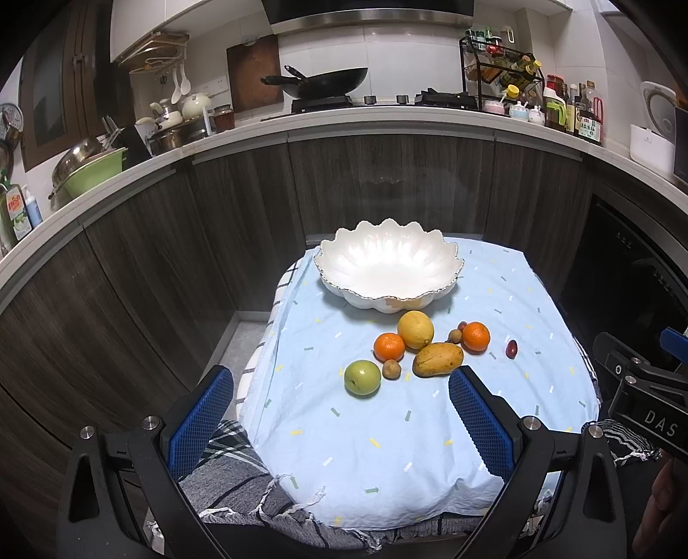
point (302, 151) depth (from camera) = 66.2 centimeters
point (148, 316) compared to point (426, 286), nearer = point (426, 286)
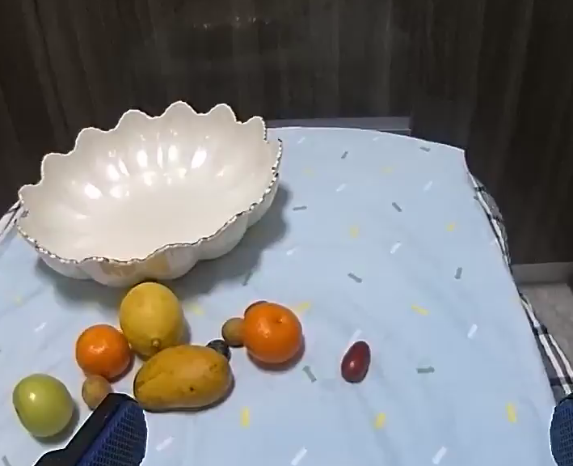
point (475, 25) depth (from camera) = 66.2 centimeters
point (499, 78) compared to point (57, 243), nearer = point (57, 243)
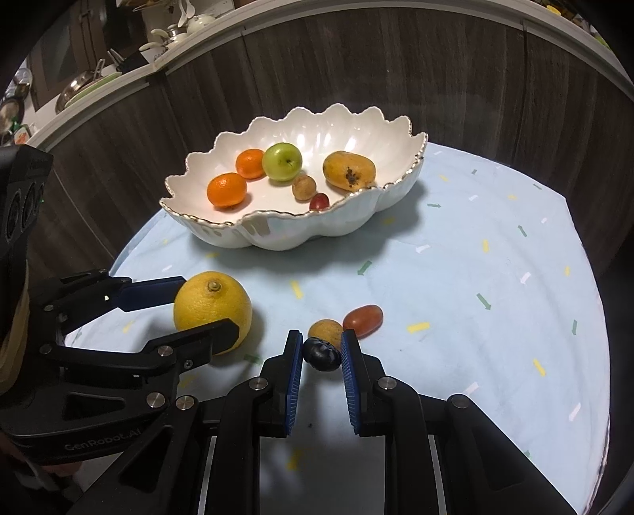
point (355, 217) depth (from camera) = 16.0 centimeters
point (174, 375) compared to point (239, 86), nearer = point (174, 375)
